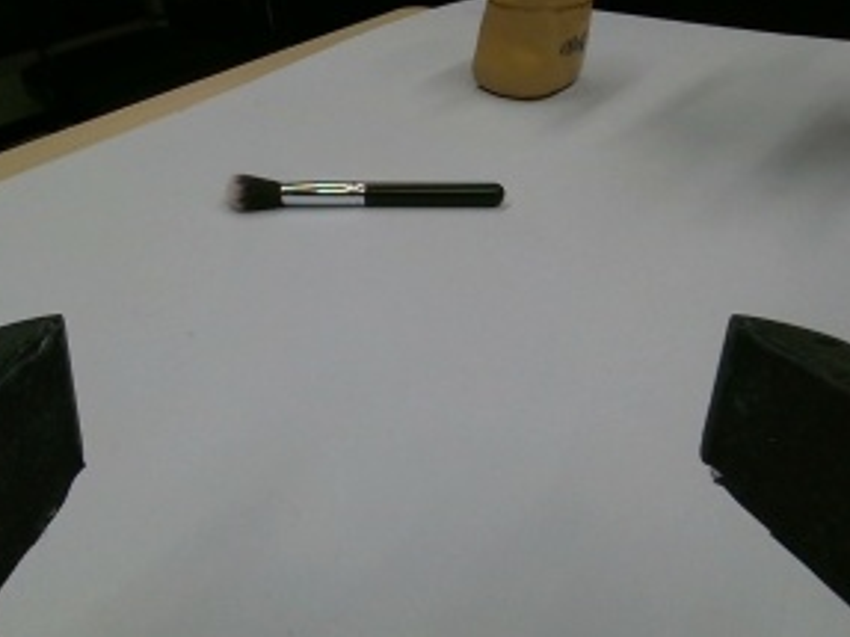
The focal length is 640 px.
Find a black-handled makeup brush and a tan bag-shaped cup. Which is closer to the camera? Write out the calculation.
Black-handled makeup brush: at (256, 194), depth ~ 35.4 cm
Tan bag-shaped cup: at (537, 19), depth ~ 42.3 cm
Compare the depths: 35.4 < 42.3
Closer to the camera: black-handled makeup brush
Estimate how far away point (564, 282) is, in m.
0.292
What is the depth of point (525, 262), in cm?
30.6
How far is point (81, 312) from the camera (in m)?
0.295
